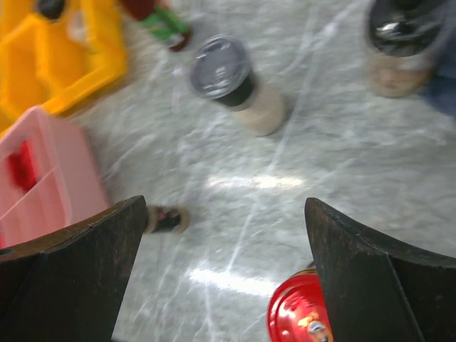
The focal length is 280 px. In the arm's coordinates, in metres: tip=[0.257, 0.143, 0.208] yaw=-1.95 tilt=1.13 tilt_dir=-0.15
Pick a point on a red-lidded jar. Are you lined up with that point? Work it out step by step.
Red-lidded jar: pixel (296, 309)
Where the gripper would land if lowered vertically: (306, 215)
Offset right in the picture: about 0.021 m, ignoring height (the point only appears left of the landing spot because of the viewpoint)
Offset up in the picture: about -0.065 m
Picture right, in the arm's axes = (cos(yaw), sin(yaw)) = (cos(-1.95), sin(-1.95)) = (-0.370, -0.929)
Picture up, in the arm's axes = (-sin(yaw), cos(yaw)) = (0.929, -0.370)
Move = offset right * picture right + offset up * picture up = 0.021 * (-0.370, -0.929) + (-0.065) * (0.929, -0.370) = (-0.068, 0.005) m
New position = tip + move = (0.257, 0.143) + (-0.068, 0.005) = (0.189, 0.148) m
Length of the move = sqrt((-0.068)^2 + 0.005^2) = 0.068 m
Lined up (within 0.02 m)? 0.068 >= 0.02, so no
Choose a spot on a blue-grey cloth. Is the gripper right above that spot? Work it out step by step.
Blue-grey cloth: pixel (439, 92)
Where the gripper would land if lowered vertically: (306, 215)
Offset right in the picture: about 0.141 m
Offset up in the picture: about 0.121 m
Picture right, in the arm's axes = (cos(yaw), sin(yaw)) = (cos(-1.95), sin(-1.95)) = (-0.370, -0.929)
Picture up, in the arm's axes = (-sin(yaw), cos(yaw)) = (0.929, -0.370)
Move = offset right * picture right + offset up * picture up = 0.141 * (-0.370, -0.929) + 0.121 * (0.929, -0.370) = (0.060, -0.176) m
New position = tip + move = (0.257, 0.143) + (0.060, -0.176) = (0.317, -0.033) m
Length of the move = sqrt(0.060^2 + (-0.176)^2) = 0.186 m
Lined up (within 0.02 m)? 0.186 >= 0.02, so no
